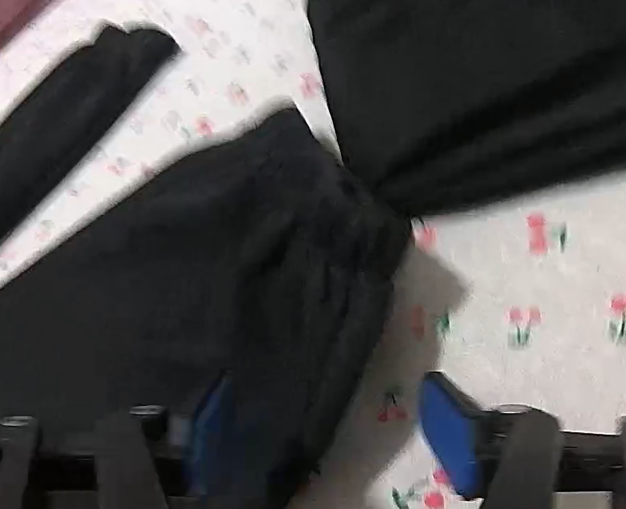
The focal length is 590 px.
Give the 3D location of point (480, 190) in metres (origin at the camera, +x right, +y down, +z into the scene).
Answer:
(0.057, -0.022, 0.195)

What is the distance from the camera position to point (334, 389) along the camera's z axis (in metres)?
0.152

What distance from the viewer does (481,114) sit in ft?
0.646

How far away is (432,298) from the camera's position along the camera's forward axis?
188 mm

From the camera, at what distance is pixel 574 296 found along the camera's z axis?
0.541 feet

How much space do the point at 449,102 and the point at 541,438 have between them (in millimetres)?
148

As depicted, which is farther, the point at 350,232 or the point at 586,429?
the point at 350,232

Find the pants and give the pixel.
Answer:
(161, 284)

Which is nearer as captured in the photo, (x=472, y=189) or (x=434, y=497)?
(x=434, y=497)

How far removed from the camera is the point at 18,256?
31.6cm

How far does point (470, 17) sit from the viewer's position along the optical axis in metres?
0.241

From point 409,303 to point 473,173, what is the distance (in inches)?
1.93

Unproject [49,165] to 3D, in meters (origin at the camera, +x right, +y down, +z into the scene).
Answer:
(-0.164, -0.055, 0.342)

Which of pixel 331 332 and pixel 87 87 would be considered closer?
pixel 331 332

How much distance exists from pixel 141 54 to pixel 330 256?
259 millimetres

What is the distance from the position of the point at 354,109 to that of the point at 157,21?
27.6 centimetres

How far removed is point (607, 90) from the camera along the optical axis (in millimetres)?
188

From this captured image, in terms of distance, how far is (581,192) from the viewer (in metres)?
0.184
